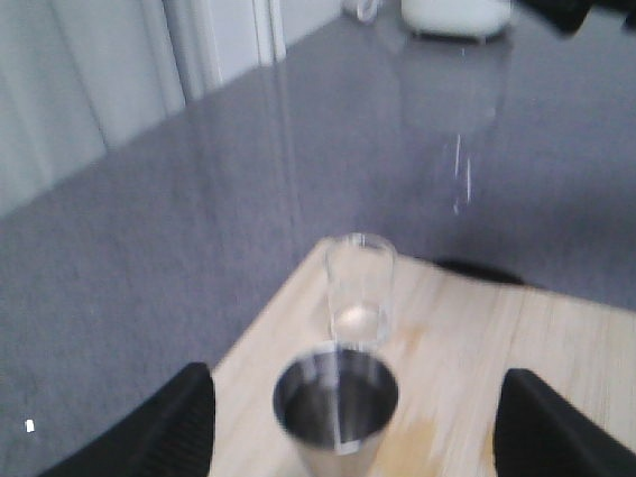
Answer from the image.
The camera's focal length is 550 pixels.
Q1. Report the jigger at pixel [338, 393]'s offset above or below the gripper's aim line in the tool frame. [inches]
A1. 2.4 inches down

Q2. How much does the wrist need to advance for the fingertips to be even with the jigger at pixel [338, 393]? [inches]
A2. approximately 3.6 inches

